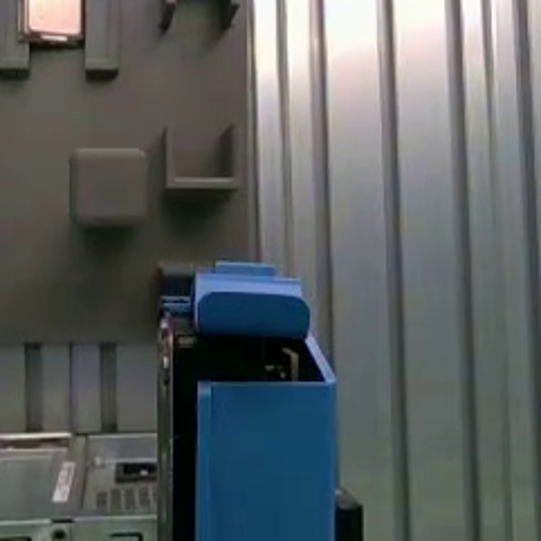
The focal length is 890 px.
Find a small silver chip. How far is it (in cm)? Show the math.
Pixel: (52, 1)
Endpoints: (21, 10), (81, 10)
Apparent size = 81 − 21 = 60 px
Actual size ≈ 3.2 cm
Depth = focal length × actual size / apparent size = 890 × 3.2 / 60 = 47.5 cm
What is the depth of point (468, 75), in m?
0.501
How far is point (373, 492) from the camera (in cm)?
48.2
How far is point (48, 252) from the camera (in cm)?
47.0
